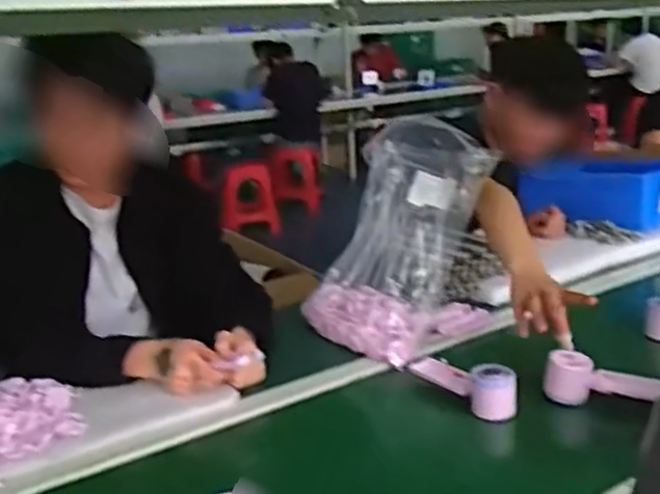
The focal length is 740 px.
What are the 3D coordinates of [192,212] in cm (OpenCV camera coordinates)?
(-25.8, -6.5, 138.8)

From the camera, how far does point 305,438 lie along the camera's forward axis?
3.554 feet

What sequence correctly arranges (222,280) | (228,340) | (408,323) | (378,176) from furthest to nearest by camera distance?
(222,280), (378,176), (408,323), (228,340)

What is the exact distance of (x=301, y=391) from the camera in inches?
42.10

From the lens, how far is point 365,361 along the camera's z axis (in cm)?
112.9

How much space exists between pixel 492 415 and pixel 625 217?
811 mm

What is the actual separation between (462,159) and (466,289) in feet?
0.797

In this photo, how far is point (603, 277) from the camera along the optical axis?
5.134 ft

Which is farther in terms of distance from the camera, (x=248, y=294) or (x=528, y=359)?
(x=248, y=294)

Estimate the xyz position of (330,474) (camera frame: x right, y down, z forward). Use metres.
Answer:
(0.000, 0.352, 1.137)

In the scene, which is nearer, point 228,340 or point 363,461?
point 228,340

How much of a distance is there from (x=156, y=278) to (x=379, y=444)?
49.7 centimetres

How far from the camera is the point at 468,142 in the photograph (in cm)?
121.1

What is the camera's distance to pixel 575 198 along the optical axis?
1.616m

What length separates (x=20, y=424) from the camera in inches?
37.21

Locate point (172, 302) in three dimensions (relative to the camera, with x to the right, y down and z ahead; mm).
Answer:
(-293, 103, 1371)

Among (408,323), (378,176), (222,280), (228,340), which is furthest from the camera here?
(222,280)

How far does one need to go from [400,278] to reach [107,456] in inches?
20.94

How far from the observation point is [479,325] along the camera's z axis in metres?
1.263

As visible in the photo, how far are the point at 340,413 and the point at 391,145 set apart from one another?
45.0cm

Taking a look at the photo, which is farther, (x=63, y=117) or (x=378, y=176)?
(x=378, y=176)

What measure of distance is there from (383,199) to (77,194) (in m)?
0.503

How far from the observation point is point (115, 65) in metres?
1.094
